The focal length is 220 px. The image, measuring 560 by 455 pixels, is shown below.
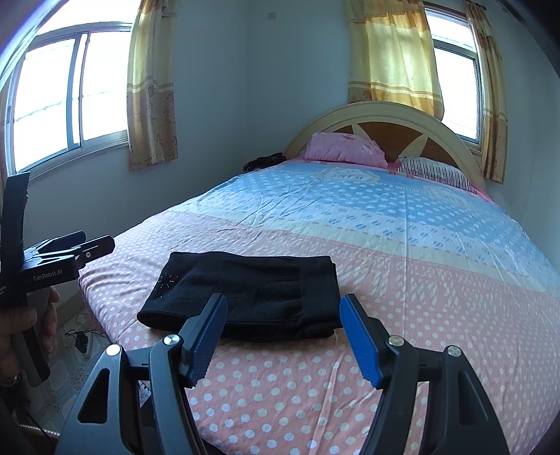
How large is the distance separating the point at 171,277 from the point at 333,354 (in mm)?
273

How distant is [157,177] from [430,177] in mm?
1892

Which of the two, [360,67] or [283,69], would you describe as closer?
[360,67]

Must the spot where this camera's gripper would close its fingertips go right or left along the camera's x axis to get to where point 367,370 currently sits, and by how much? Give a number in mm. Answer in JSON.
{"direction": "right", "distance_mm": 31}

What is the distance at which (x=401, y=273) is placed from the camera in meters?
0.366

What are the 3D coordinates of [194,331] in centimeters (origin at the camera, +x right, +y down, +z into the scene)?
(-3.5, 3.6, 7.7)

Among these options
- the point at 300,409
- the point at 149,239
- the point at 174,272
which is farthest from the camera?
the point at 149,239

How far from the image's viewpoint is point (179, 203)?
60.54 inches

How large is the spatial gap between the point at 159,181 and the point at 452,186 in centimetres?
203.5

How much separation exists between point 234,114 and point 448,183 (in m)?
1.952

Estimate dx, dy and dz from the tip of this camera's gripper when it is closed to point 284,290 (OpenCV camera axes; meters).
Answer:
(0.004, 0.032, 0.169)

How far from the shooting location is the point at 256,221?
1.911 feet

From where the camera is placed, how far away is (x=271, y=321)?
0.247m

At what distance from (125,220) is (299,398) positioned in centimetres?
145.5

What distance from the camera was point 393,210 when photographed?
0.648 metres

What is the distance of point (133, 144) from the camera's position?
102.7cm

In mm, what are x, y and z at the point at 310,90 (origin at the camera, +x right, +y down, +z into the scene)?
(270, -1363, 1603)

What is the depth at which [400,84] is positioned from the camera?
1.232 m

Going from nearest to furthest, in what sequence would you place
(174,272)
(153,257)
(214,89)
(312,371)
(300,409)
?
(300,409)
(312,371)
(174,272)
(153,257)
(214,89)

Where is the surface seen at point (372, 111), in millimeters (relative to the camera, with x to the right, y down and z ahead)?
(751, -1068, 1427)

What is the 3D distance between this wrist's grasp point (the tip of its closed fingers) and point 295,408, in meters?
0.147

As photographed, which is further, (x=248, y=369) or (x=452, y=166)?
(x=452, y=166)

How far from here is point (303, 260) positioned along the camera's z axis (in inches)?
13.34

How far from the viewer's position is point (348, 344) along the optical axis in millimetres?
247

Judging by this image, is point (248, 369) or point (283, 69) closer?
point (248, 369)

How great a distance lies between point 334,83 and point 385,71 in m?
0.485

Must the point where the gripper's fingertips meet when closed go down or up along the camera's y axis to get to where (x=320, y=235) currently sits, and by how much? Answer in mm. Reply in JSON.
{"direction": "up", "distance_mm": 49}
